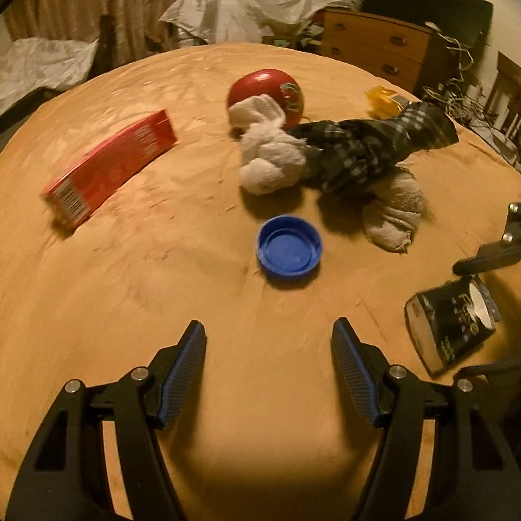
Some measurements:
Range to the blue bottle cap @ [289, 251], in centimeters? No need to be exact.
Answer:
approx. 14 centimeters
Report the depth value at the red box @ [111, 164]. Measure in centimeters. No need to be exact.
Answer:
approx. 15 centimeters
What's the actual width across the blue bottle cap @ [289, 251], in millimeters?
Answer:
approx. 37 millimeters
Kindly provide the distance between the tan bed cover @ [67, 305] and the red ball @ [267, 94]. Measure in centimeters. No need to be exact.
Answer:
approx. 22 centimeters
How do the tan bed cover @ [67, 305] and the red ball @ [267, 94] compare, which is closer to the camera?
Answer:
the tan bed cover
